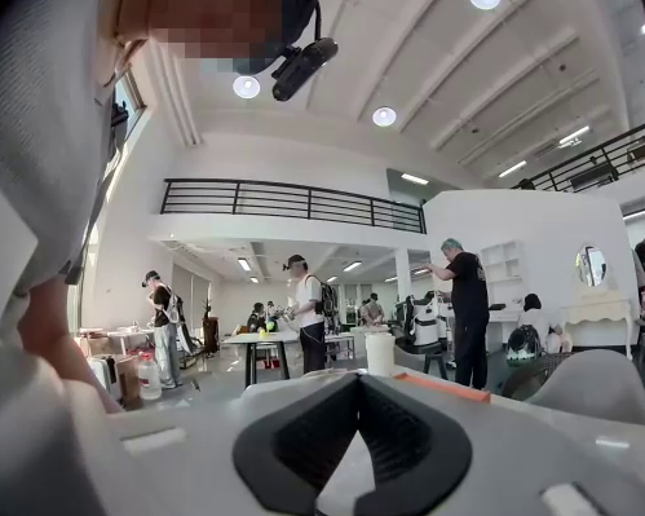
### Give me the depth of the spot at <496, 203>.
2.56 metres

### Does the spot at <358, 190> appear deeper in the image than the spot at <515, 295>? Reply YES or NO.
YES

### how far away is the spot at <287, 201> from the camera in this shot
4.09 metres

### Who's farther from the camera here, the spot at <441, 223> or the spot at <220, 256>?
the spot at <220, 256>

### What's the camera's distance to the spot at <357, 291>?
7.14 metres

